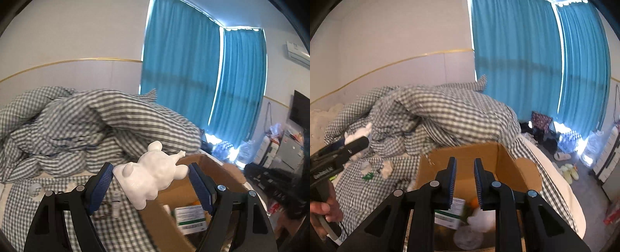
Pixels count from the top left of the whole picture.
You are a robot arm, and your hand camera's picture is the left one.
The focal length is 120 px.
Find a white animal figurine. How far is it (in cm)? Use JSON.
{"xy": [153, 178], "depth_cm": 10.4}
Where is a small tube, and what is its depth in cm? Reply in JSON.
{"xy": [116, 204], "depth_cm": 34.7}
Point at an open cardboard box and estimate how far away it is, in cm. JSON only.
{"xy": [217, 174], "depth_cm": 35.6}
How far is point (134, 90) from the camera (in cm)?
131.4
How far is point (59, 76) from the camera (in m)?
0.861
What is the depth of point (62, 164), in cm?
40.4
